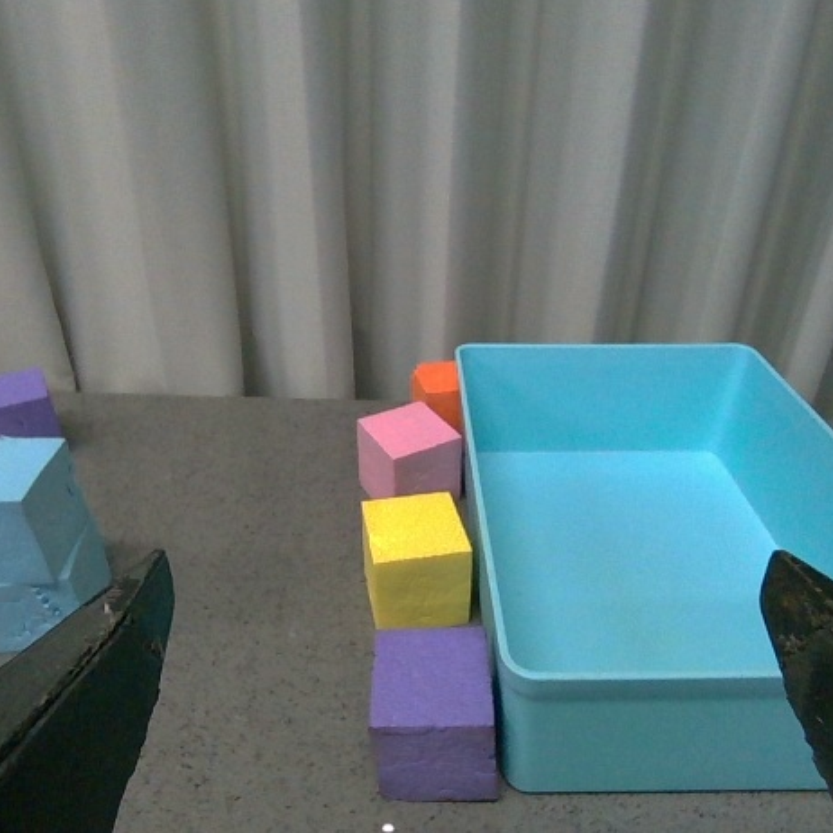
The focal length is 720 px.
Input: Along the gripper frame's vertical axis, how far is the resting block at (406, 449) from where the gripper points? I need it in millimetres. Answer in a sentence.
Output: The gripper's vertical error to the resting block at (406, 449), expressed in its own frame, is 216 millimetres down.
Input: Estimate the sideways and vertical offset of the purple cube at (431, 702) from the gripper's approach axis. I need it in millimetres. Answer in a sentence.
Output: In the tool frame, pointing the fingers straight at the purple cube at (431, 702) calls for a shift of 9 millimetres right and 220 millimetres down.
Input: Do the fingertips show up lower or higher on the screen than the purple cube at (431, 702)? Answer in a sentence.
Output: The fingertips are higher in the frame.
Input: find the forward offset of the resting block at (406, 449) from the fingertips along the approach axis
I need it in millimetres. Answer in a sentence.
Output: Ignoring sideways offset, the resting block at (406, 449) is ahead of the fingertips along the gripper's pointing direction by 360 millimetres.
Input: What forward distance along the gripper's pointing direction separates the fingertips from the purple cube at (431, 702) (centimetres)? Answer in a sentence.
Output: To be level with the purple cube at (431, 702), the gripper must still advance 14.8 centimetres.
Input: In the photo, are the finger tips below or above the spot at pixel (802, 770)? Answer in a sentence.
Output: In the photo, the finger tips are above the spot at pixel (802, 770).
